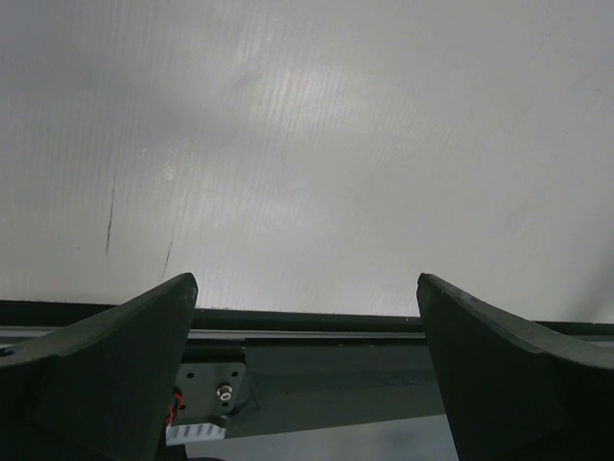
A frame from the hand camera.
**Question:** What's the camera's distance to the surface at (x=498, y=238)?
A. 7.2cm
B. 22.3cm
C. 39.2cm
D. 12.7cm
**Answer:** C

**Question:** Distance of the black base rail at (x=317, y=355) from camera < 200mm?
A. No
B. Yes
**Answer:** A

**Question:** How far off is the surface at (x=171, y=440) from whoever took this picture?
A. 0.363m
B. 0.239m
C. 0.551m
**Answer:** A

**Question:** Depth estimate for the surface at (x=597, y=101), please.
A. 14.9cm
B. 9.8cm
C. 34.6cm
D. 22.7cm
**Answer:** C

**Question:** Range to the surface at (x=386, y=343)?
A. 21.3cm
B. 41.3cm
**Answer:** B

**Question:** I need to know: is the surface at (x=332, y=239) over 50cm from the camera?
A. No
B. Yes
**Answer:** A

